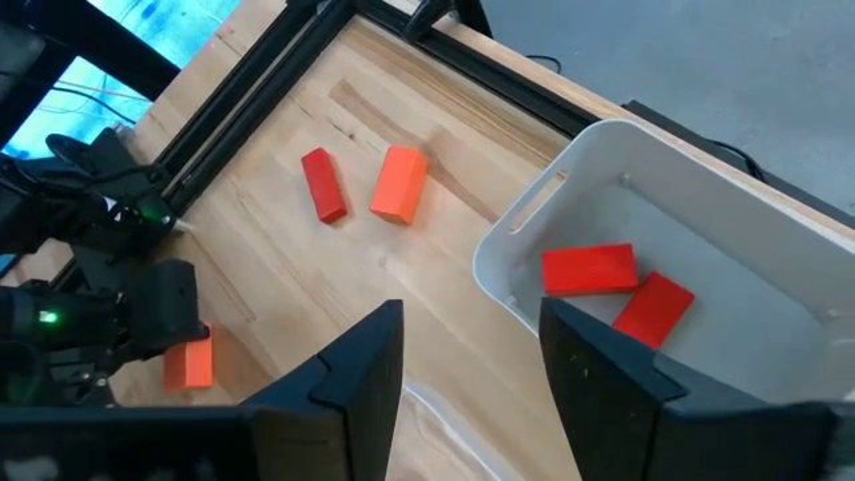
Operator: For the quickest grab of the red block at column 660, row 301, should the gripper parked at the right or left edge of the picture be used?
Robot: right
Operator: Mirror the photo across its vertical centre line. From the orange block at column 398, row 186, which way is the red block at column 660, row 301 now, right or left?
Robot: left
Operator: From the wrist camera's view, which side of the orange-red block at column 318, row 169 faces toward the gripper: right or left?
Robot: right
Operator: If the camera's far clipping plane were pulled steadily inward, which of the red block at column 660, row 301 or the orange-red block at column 318, row 169 would get clipped first?
Robot: the orange-red block
Operator: Does the orange-red block at column 318, row 169 fall short of being as far from the camera as the red block at column 660, row 301?
Robot: no
